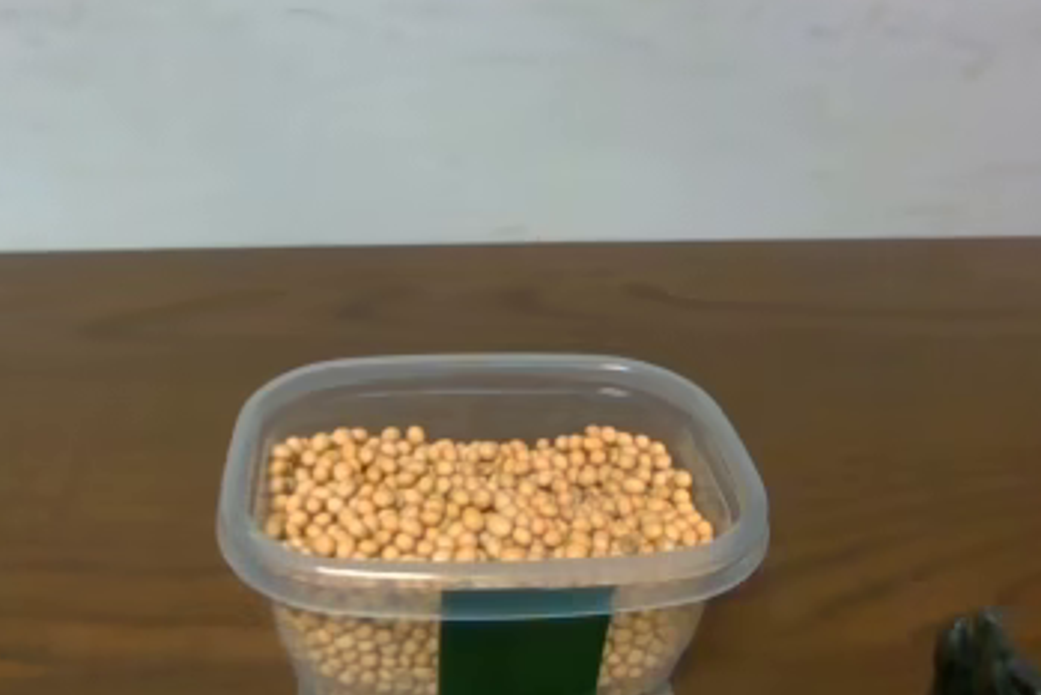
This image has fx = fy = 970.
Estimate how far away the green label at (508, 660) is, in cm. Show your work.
Actual span: about 4.5 cm
Edge pixels: (439, 660), (601, 660)
Apparent span = 601 - 439 = 162 px
Distance = focal length * actual span / apparent span = 970 * 4.5 / 162 = 26.9 cm
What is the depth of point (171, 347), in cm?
50.3
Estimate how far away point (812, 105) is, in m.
0.59
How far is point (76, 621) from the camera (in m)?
0.34
